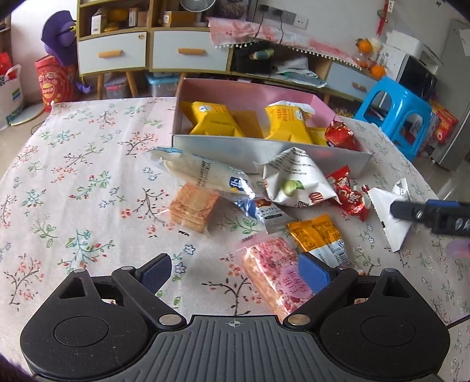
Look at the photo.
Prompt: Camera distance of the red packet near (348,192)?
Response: 21.2 centimetres

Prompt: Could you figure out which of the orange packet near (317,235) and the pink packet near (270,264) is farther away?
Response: the orange packet

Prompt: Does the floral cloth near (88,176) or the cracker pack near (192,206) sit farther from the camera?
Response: the floral cloth

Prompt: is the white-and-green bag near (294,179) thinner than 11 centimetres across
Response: yes

